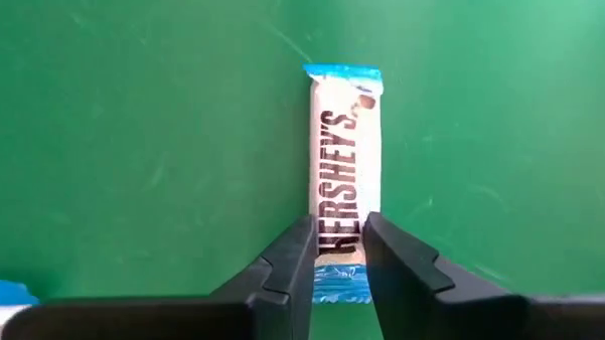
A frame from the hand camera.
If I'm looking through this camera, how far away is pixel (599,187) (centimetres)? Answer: 12.9 centimetres or so.
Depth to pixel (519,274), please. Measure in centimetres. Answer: Its depth is about 12.6 centimetres.
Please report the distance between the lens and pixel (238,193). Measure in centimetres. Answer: About 13.3 centimetres from the camera.
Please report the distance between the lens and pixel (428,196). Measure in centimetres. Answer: Its depth is about 13.1 centimetres.
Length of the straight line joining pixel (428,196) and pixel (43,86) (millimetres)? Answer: That's roughly 168 millimetres.
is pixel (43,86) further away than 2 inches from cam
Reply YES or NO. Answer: YES
